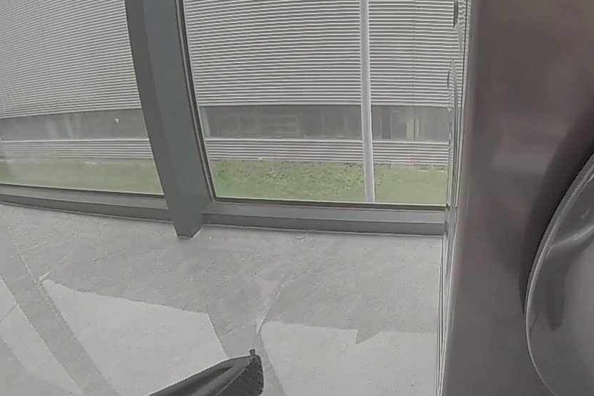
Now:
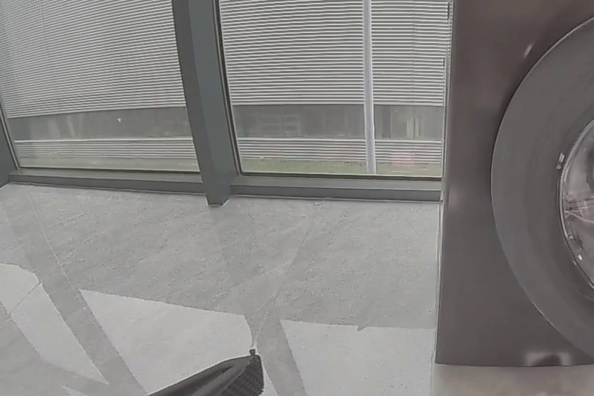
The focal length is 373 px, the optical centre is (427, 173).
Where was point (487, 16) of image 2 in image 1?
[534, 26]
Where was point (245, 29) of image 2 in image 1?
[214, 34]
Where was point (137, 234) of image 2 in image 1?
[99, 272]
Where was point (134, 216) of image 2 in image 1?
[98, 248]
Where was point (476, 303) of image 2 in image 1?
out of view
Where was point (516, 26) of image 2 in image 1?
[584, 44]
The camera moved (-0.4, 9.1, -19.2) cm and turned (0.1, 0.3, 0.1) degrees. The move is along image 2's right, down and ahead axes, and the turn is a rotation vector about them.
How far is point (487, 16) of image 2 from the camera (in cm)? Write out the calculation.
Match in image 1: (534, 26)
Lens distortion: too large to triangulate
Depth ~ 41.7 cm
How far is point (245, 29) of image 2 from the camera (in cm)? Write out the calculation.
Match in image 1: (214, 34)
Lens distortion: too large to triangulate
Depth ~ 113.2 cm
